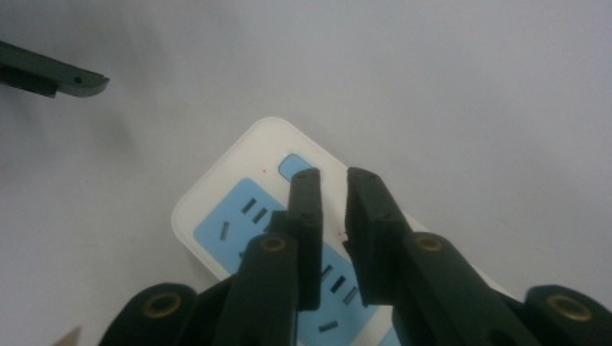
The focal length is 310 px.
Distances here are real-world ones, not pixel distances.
distance from point 191,45 to point 401,219 - 174mm
measured depth of point 401,219 - 75mm
camera range to point 566,209 - 157mm
point 282,178 z-depth - 136mm
